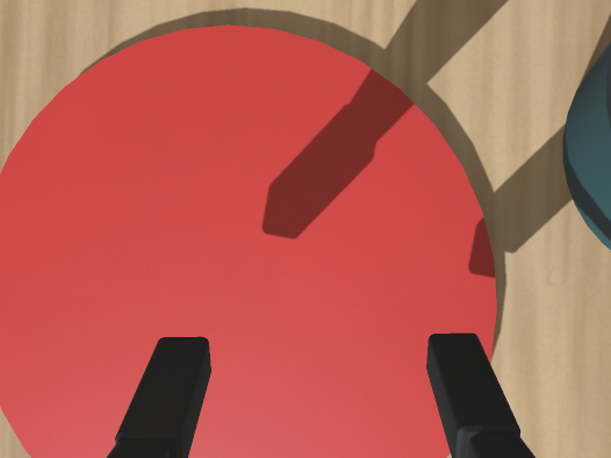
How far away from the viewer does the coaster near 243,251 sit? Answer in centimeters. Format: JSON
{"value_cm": 11.3}

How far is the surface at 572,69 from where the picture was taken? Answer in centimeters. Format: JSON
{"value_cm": 10.4}

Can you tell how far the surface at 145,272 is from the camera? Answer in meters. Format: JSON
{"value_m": 0.117}

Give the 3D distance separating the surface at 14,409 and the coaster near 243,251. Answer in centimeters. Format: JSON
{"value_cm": 5.8}

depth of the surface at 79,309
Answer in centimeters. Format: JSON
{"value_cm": 11.9}

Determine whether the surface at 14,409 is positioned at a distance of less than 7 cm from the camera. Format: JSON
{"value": false}

